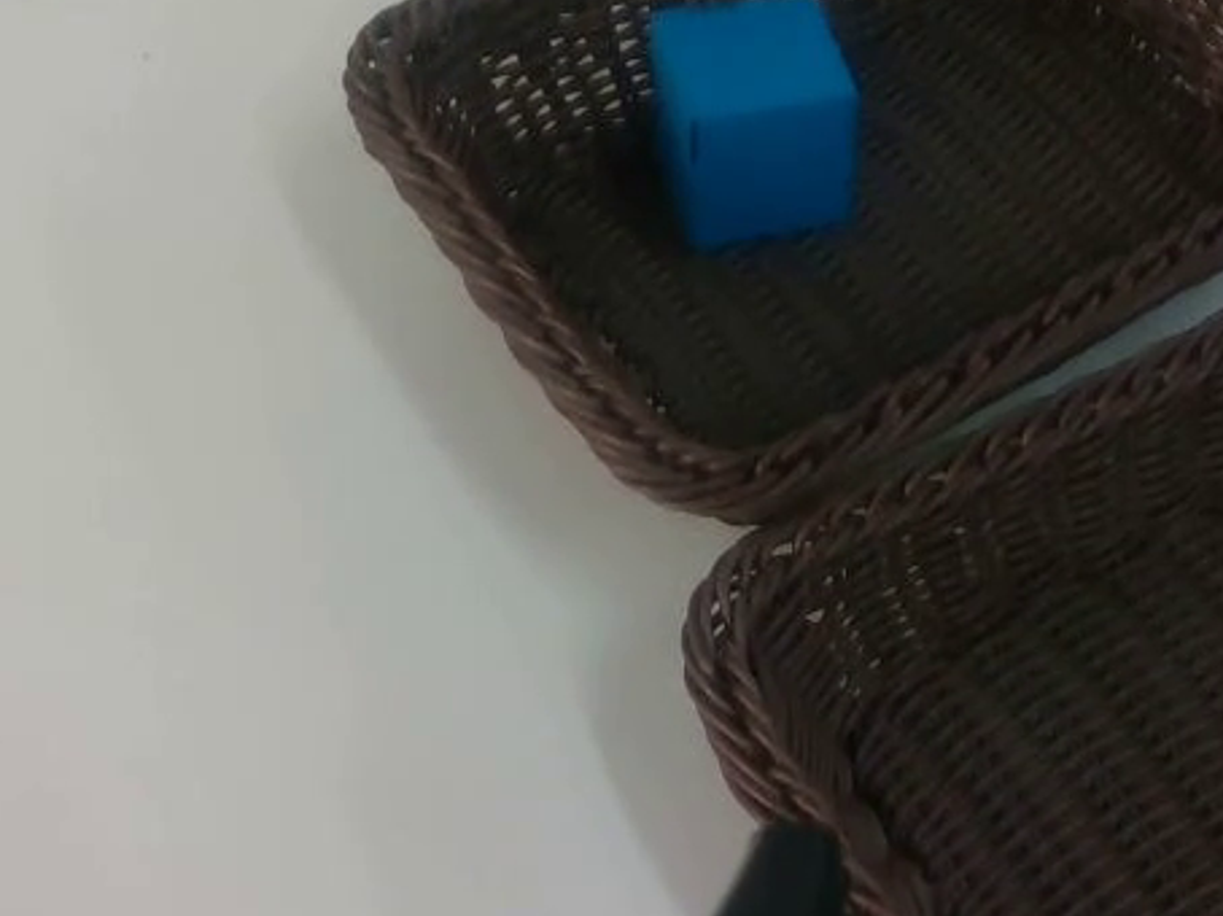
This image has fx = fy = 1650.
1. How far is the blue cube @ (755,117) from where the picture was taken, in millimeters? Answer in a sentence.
The estimated depth of the blue cube @ (755,117) from the camera is 462mm.
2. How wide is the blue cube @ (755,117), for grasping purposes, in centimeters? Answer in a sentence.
To fit around the blue cube @ (755,117), the fingers should spread 5.7cm.
